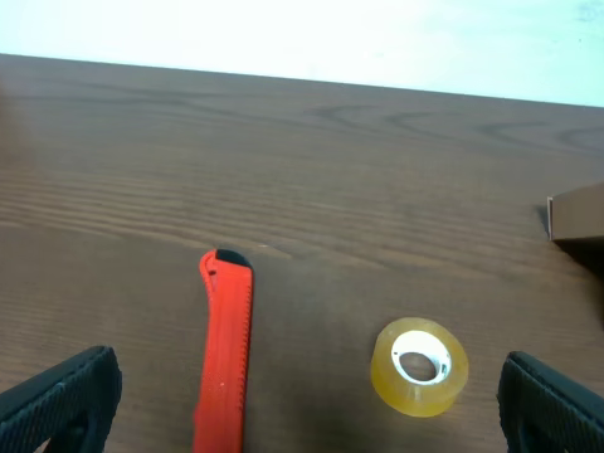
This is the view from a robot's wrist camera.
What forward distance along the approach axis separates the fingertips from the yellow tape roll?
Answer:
The yellow tape roll: 8.8cm.
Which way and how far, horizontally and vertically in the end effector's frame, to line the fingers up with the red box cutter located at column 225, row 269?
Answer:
The gripper should go 5.5cm left and 7.9cm down.
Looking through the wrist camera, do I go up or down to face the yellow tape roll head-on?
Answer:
Shift down.
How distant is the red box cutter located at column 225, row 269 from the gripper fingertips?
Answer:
The gap is 19.5cm.
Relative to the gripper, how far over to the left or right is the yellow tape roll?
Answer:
Maybe 6.2cm right.
